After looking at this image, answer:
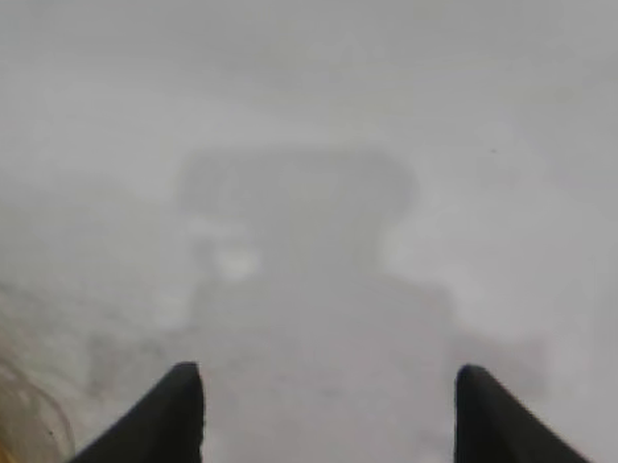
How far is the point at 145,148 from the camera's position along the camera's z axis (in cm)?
26.3

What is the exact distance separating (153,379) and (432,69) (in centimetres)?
16.0

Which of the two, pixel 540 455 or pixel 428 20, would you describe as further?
pixel 428 20

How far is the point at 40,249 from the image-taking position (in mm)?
261

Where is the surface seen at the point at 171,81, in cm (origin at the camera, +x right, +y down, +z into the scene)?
(-5.3, -5.8, 26.4)

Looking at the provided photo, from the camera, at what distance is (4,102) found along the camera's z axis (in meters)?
0.264

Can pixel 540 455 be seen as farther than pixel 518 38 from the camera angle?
No

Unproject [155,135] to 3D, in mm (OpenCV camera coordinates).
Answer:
(-59, -37, 263)

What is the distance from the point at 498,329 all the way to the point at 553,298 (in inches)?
0.97

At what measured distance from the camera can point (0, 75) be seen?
0.866ft

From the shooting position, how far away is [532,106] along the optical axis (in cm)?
26.4

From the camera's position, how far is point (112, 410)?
0.257 metres

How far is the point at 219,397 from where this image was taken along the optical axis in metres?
0.258

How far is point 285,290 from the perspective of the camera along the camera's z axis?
0.853ft

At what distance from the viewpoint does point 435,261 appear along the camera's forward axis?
26.1 cm

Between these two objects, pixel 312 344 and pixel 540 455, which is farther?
pixel 312 344

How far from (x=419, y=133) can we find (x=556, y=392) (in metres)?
0.113

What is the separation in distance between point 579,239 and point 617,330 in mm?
38

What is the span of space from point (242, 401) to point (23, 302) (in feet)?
0.296

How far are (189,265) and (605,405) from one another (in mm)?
168

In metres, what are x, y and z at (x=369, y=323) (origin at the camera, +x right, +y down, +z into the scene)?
(0.023, 0.036, 0.259)
